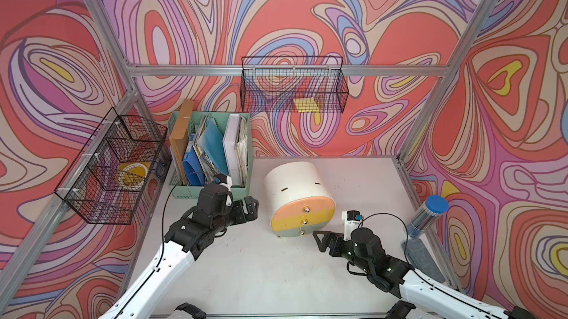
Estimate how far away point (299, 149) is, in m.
1.236
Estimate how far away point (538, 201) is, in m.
0.619
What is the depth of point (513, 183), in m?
0.678
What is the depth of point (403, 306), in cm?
67.1
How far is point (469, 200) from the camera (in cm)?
83.4
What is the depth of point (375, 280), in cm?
60.4
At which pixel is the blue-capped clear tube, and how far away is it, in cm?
(434, 206), 80.9 cm
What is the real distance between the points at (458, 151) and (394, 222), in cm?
41.7
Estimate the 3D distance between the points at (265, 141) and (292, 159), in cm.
17.0
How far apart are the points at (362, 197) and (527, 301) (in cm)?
57.6
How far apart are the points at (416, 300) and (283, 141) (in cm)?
84.1
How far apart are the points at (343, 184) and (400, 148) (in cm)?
37.5
